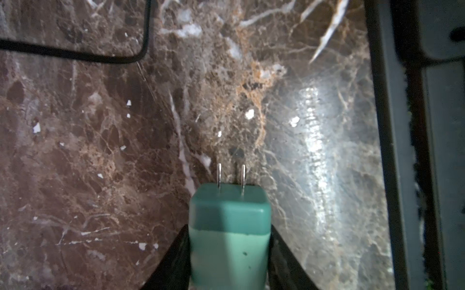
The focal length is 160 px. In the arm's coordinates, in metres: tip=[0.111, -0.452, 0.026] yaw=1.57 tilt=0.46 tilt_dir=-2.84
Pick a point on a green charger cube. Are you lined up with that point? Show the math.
Green charger cube: at (230, 212)
Where the gripper would land: (228, 232)
Gap right in the picture ≈ 0.004 m
Gap up in the picture ≈ 0.019 m
Picture right, in the arm's axes = (cos(yaw), sin(yaw)) = (cos(1.57), sin(1.57)) = (0.001, 1.000)
Picture up, in the arm's axes = (-sin(yaw), cos(yaw)) = (-1.000, 0.001)
Move = gap right · picture right + gap up · picture up = 0.004 · (0.001, 1.000) + 0.019 · (-1.000, 0.001) = (-0.019, 0.004) m
New position = tip + move = (0.111, -0.452) + (-0.019, 0.004) = (0.092, -0.448) m
Distance to move = √((-0.019)² + 0.004²) = 0.019 m
Lined up (within 0.02 m)? 0.019 < 0.02, so yes
